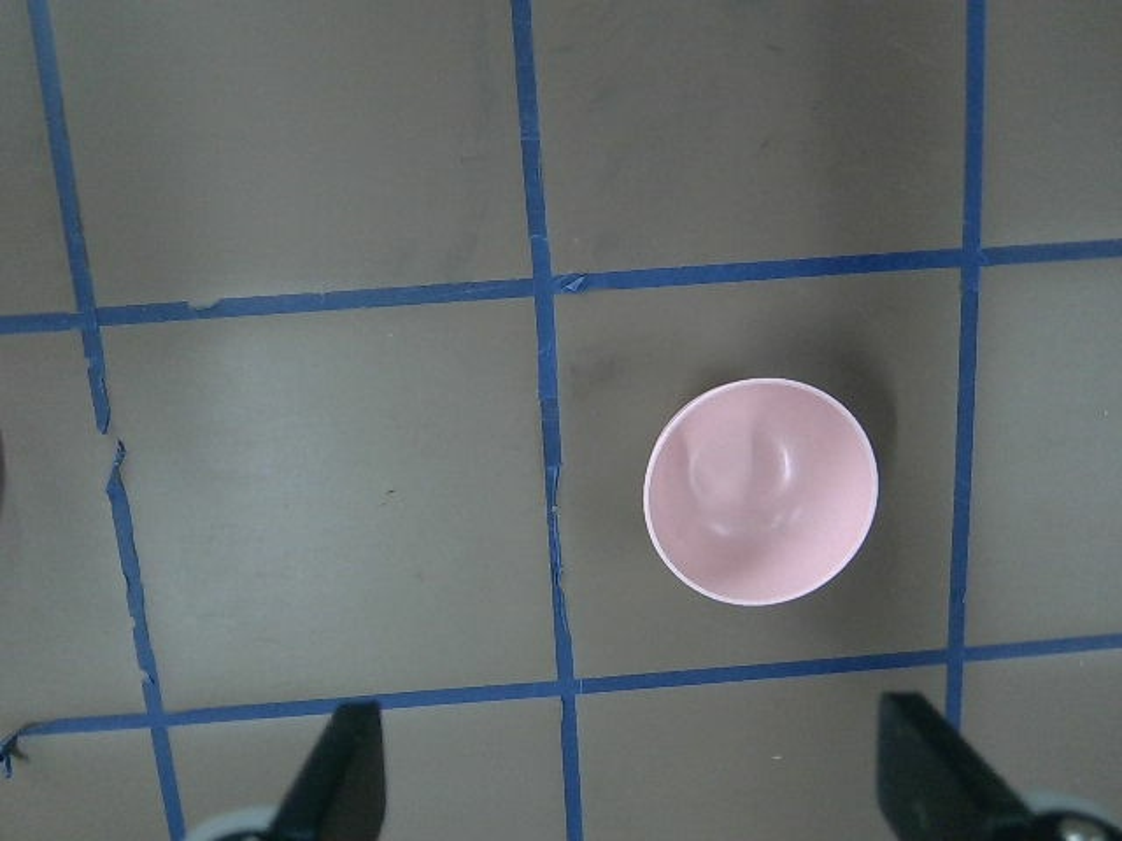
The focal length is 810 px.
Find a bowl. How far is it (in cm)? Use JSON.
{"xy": [761, 486], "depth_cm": 46.3}
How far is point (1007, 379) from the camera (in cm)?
46.2
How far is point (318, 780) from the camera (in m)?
0.12
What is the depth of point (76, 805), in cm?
49.0
